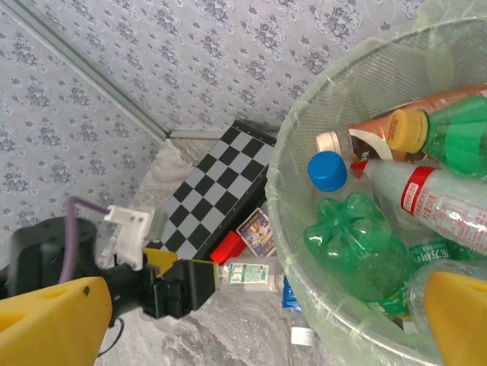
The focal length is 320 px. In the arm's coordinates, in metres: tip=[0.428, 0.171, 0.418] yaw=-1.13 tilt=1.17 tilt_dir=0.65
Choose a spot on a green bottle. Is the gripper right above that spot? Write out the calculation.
Green bottle: at (475, 136)
Where the gripper would land: (362, 351)
Error right in the picture ≈ 0.102 m
Error up in the picture ≈ 0.122 m
Picture right, in the arm's axes = (cos(yaw), sin(yaw)) = (cos(-1.13), sin(-1.13)) = (0.427, -0.904)
Picture up, in the arm's axes = (-sin(yaw), cos(yaw)) = (0.904, 0.427)
Move = error right × picture right + error up × picture up = 0.102 × (0.427, -0.904) + 0.122 × (0.904, 0.427) = (0.154, -0.040) m
Goal = tip + move = (0.428, 0.171) + (0.154, -0.040) = (0.582, 0.131) m
Length of the move = √(0.154² + (-0.040)²) = 0.159 m
Lined up (within 0.02 m)? 0.159 ≥ 0.02, so no
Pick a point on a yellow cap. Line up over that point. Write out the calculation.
Yellow cap: at (407, 125)
Where the gripper would land: (362, 351)
Error right in the picture ≈ 0.063 m
Error up in the picture ≈ 0.132 m
Picture right, in the arm's axes = (cos(yaw), sin(yaw)) = (cos(-1.13), sin(-1.13)) = (0.427, -0.904)
Picture up, in the arm's axes = (-sin(yaw), cos(yaw)) = (0.904, 0.427)
Move = error right × picture right + error up × picture up = 0.063 × (0.427, -0.904) + 0.132 × (0.904, 0.427) = (0.146, -0.001) m
Goal = tip + move = (0.428, 0.171) + (0.146, -0.001) = (0.574, 0.170) m
Length of the move = √(0.146² + (-0.001)²) = 0.146 m
Lined up to begin with (within 0.02 m)? 0.146 ≥ 0.02, so no
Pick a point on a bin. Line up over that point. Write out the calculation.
Bin: at (458, 43)
Where the gripper would land: (362, 351)
Error right in the picture ≈ 0.127 m
Error up in the picture ≈ 0.218 m
Picture right, in the arm's axes = (cos(yaw), sin(yaw)) = (cos(-1.13), sin(-1.13)) = (0.427, -0.904)
Picture up, in the arm's axes = (-sin(yaw), cos(yaw)) = (0.904, 0.427)
Move = error right × picture right + error up × picture up = 0.127 × (0.427, -0.904) + 0.218 × (0.904, 0.427) = (0.251, -0.022) m
Goal = tip + move = (0.428, 0.171) + (0.251, -0.022) = (0.679, 0.149) m
Length of the move = √(0.251² + (-0.022)²) = 0.252 m
Lined up to begin with (within 0.02 m)? 0.252 ≥ 0.02, so no
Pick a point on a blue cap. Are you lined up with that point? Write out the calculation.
Blue cap: at (327, 170)
Where the gripper would land: (362, 351)
Error right in the picture ≈ -0.002 m
Error up in the picture ≈ 0.128 m
Picture right, in the arm's axes = (cos(yaw), sin(yaw)) = (cos(-1.13), sin(-1.13)) = (0.427, -0.904)
Picture up, in the arm's axes = (-sin(yaw), cos(yaw)) = (0.904, 0.427)
Move = error right × picture right + error up × picture up = -0.002 × (0.427, -0.904) + 0.128 × (0.904, 0.427) = (0.115, 0.056) m
Goal = tip + move = (0.428, 0.171) + (0.115, 0.056) = (0.543, 0.227) m
Length of the move = √(0.115² + 0.056²) = 0.128 m
Lined up (within 0.02 m)? 0.128 ≥ 0.02, so no
